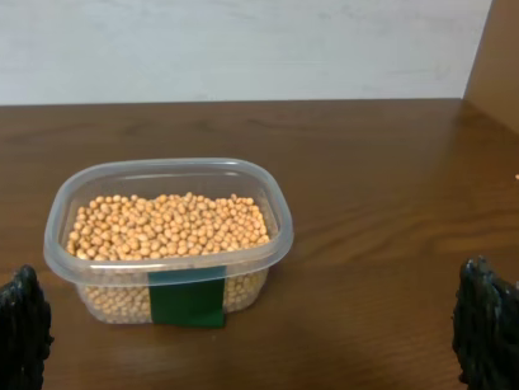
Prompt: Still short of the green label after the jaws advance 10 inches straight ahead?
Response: no

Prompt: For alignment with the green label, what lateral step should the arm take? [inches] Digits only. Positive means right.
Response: -1.4

